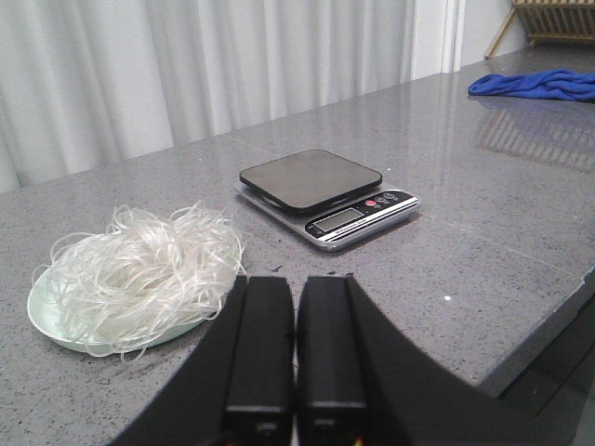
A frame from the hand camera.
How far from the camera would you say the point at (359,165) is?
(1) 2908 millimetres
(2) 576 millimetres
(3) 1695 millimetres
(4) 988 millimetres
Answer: 2
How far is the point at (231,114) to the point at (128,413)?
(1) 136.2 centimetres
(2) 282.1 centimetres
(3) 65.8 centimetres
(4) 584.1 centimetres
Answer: 3
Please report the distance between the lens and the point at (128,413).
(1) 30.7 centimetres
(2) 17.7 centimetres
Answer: 1
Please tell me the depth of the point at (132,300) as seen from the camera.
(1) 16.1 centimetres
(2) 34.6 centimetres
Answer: 2
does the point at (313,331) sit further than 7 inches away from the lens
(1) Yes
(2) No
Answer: 2
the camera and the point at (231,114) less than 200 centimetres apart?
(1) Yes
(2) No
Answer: 1
